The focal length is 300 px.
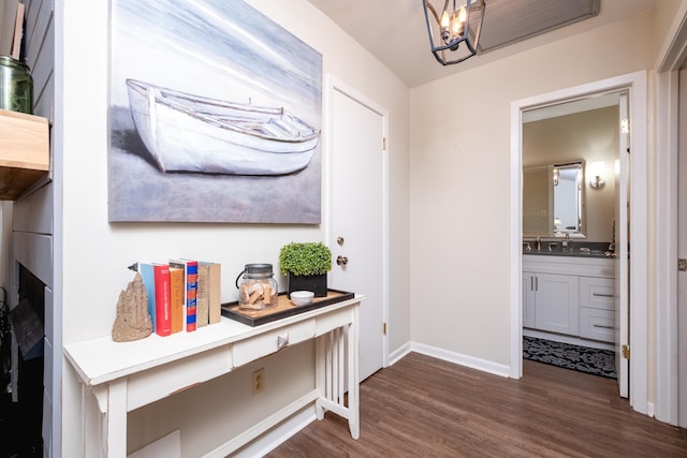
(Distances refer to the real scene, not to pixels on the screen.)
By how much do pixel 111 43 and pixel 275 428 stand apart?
6.05ft

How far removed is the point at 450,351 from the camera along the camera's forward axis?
2664mm

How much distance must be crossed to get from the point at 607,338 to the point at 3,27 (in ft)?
17.4

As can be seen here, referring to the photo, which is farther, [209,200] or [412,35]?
[412,35]

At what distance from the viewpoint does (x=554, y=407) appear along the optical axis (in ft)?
6.41

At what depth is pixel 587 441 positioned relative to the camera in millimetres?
1641

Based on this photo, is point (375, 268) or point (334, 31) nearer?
point (334, 31)

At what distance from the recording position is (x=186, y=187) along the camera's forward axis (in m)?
1.22

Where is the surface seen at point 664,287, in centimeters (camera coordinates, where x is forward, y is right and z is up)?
(177, 190, -35)

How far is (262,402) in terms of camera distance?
154 centimetres

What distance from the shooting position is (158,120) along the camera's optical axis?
3.70 ft

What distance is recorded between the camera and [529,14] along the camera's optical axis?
190 cm

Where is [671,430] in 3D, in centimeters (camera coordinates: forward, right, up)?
(172, 188, -116)

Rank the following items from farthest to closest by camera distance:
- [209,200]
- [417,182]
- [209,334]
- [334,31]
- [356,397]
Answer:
1. [417,182]
2. [334,31]
3. [356,397]
4. [209,200]
5. [209,334]

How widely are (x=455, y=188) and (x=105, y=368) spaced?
2587 mm

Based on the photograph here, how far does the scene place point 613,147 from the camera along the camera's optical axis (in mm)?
3281

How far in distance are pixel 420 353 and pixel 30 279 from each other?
275cm

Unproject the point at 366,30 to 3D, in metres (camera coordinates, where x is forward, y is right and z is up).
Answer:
(2.10, 0.16, 1.39)

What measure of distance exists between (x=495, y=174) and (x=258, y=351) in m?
2.25

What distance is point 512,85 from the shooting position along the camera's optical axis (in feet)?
7.88

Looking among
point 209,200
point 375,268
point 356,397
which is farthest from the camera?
point 375,268

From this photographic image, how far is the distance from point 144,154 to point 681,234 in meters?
2.74
